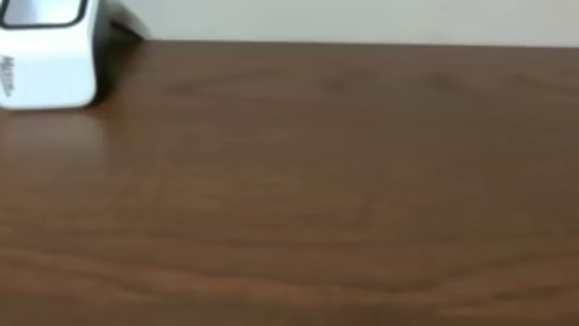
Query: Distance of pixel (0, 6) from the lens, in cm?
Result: 48.4 cm
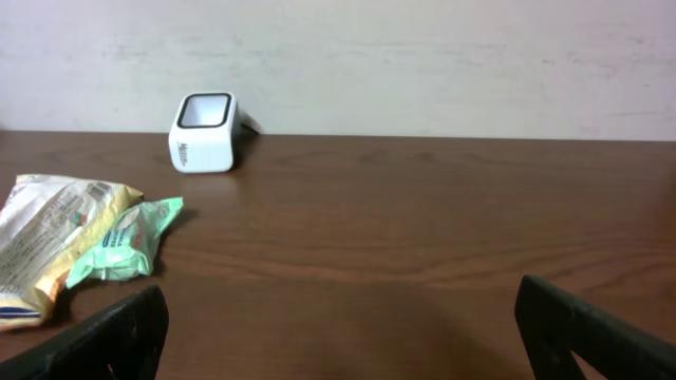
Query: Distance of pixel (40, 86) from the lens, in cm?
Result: 60.7 cm
